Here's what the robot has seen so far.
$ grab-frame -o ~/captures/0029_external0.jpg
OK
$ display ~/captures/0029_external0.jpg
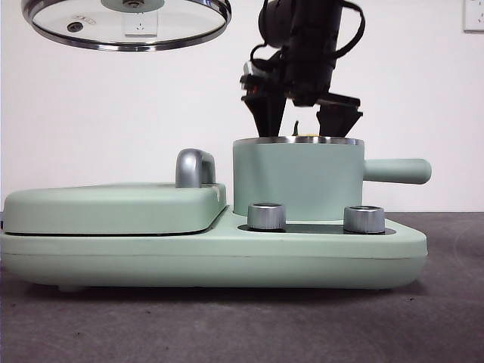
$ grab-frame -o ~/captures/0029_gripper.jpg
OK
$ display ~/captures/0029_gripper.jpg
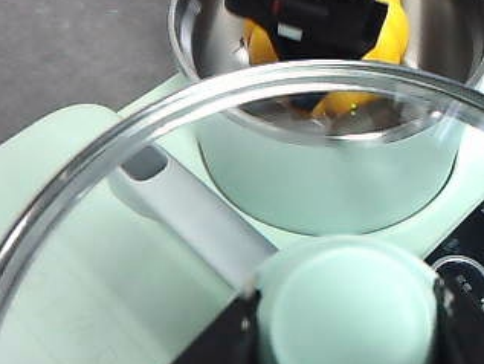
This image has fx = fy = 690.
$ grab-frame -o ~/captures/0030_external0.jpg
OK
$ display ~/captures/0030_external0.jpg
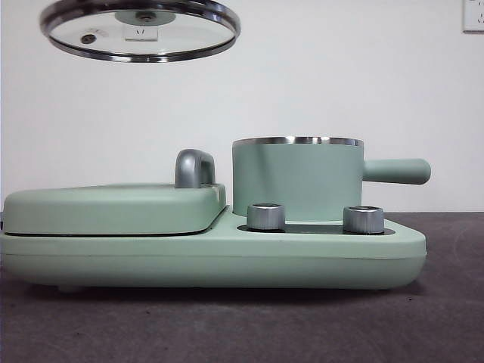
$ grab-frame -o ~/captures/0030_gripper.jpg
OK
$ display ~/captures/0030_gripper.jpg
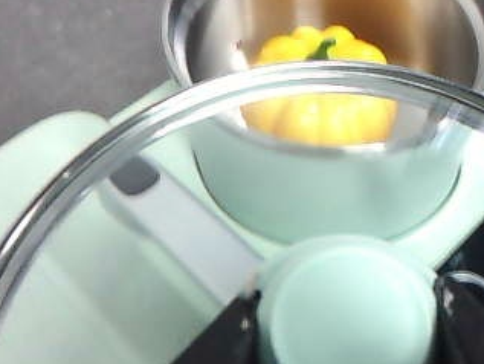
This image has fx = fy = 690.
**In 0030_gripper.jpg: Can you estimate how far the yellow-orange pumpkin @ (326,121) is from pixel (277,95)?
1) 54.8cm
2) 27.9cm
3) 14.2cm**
3)

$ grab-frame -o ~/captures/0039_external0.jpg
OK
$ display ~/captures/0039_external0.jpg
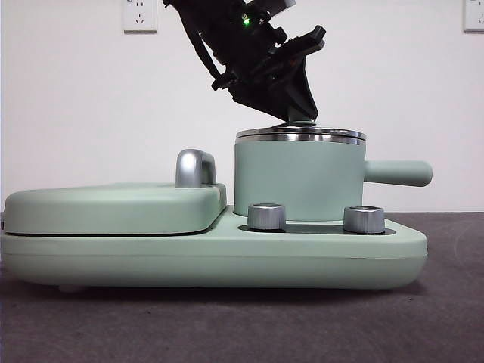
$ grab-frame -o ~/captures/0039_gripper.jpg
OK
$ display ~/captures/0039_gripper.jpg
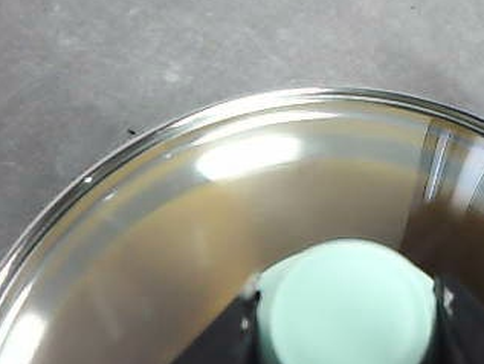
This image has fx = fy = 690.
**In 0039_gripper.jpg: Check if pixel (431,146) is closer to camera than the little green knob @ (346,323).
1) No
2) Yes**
1)

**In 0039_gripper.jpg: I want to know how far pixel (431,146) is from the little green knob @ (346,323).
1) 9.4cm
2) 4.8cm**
1)

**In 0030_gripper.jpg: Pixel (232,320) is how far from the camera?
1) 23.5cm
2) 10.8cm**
2)

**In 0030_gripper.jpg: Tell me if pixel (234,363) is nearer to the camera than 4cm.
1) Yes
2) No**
2)

